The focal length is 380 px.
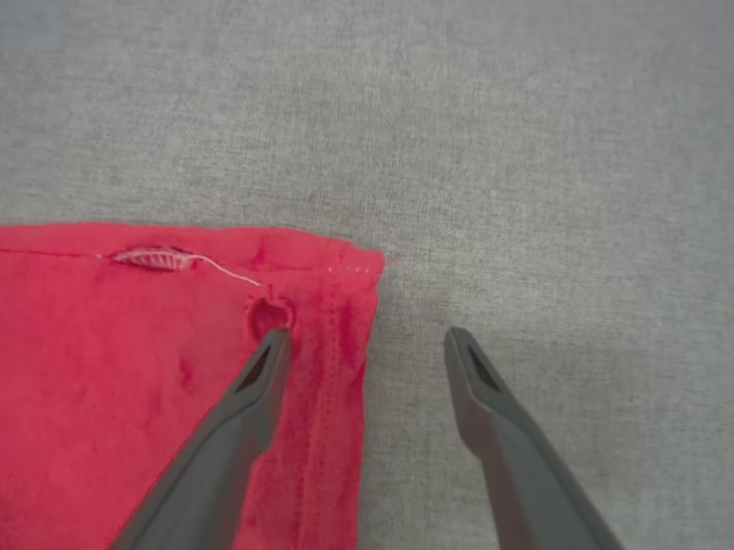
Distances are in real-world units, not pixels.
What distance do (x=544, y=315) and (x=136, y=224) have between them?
0.511ft

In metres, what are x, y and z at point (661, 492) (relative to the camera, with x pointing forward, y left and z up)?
(0.132, -0.105, -0.078)

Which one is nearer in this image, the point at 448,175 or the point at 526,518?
the point at 526,518

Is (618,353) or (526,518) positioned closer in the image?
(526,518)

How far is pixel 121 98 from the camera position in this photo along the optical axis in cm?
14.9

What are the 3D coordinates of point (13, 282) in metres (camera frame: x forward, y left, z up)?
(0.120, 0.120, -0.002)

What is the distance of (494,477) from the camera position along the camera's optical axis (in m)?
0.08

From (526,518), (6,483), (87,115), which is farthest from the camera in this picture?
(87,115)

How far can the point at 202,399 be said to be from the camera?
0.12 m

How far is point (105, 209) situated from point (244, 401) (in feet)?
0.35

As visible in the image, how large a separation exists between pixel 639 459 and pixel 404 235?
0.383 ft

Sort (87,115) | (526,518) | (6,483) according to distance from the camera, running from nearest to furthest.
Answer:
(526,518) < (6,483) < (87,115)

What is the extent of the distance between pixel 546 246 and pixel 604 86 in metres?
0.09

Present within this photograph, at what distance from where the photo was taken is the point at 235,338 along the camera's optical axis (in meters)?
0.12

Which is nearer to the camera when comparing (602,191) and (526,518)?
(526,518)

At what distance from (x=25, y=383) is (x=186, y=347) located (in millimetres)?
53

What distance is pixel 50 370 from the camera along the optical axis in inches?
4.58

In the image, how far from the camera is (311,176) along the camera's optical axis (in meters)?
0.15

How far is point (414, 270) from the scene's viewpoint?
0.463 feet

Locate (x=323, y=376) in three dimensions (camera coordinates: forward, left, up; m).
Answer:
(0.121, 0.014, -0.033)

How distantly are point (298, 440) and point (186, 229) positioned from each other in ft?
0.27

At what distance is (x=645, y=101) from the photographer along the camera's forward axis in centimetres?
17.3

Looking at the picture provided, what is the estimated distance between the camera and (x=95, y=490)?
110mm
